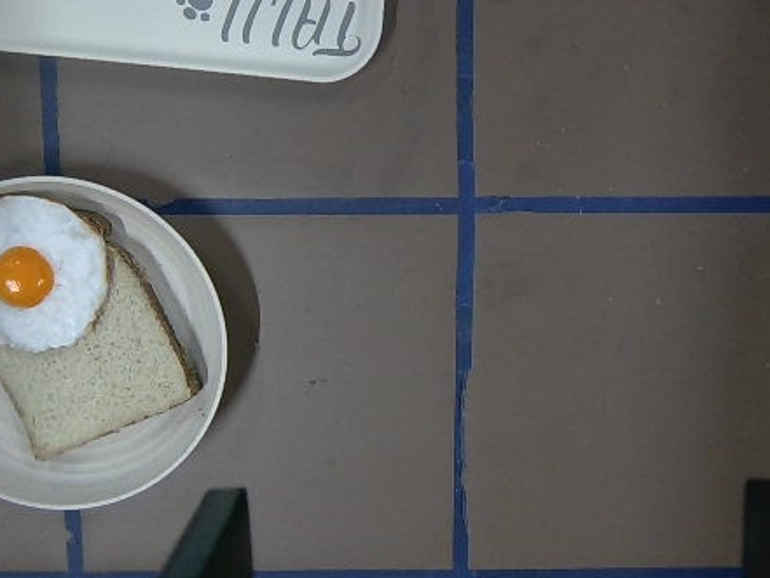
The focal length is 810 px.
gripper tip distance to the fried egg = 38.0 cm
